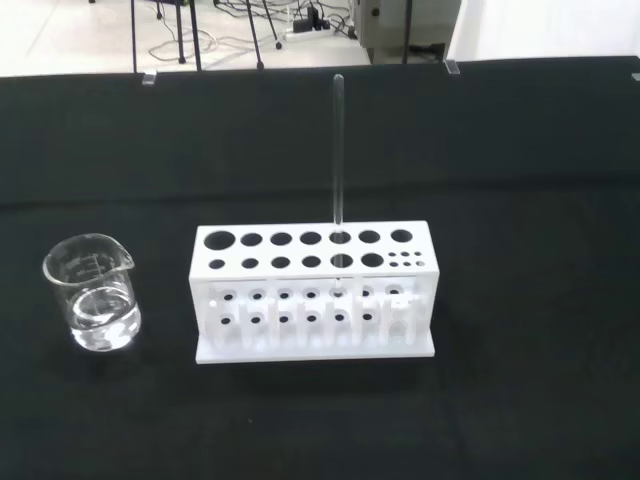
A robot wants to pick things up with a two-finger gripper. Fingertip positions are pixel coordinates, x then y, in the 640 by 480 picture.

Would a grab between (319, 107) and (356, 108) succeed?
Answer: Yes

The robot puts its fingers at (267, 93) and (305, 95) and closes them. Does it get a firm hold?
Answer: No

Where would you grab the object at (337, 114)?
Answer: [[317, 103], [359, 107]]

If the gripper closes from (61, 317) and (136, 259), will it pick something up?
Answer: Yes

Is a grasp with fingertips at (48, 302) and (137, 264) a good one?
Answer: Yes

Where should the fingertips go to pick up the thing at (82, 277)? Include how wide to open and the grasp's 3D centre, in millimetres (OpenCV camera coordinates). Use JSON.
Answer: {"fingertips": [[42, 296], [141, 262]], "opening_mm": 90, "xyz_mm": [-215, 36, 575]}

